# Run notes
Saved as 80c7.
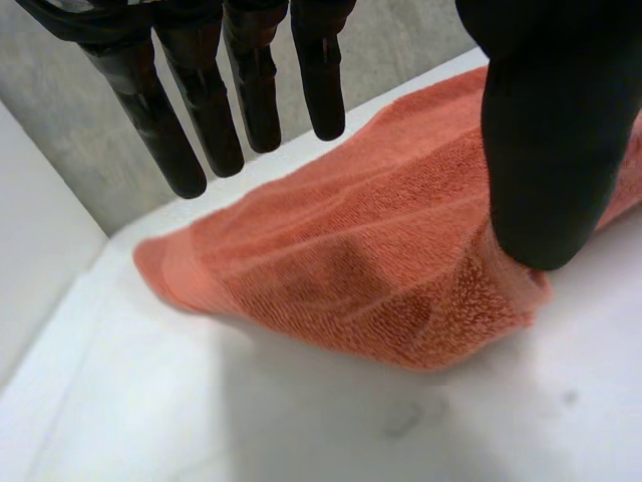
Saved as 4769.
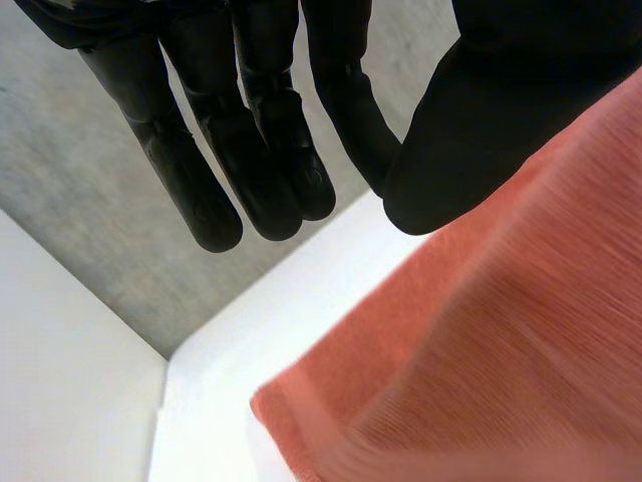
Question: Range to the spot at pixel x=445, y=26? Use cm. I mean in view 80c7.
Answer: Around 66.1cm

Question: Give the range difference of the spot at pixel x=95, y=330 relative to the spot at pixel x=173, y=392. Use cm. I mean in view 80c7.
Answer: Around 11.1cm

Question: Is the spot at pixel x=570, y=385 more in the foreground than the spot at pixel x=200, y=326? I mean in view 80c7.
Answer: Yep

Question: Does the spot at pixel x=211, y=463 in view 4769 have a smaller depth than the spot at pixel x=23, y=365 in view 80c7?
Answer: Nope

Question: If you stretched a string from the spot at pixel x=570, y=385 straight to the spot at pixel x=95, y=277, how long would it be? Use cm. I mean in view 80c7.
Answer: Around 47.9cm

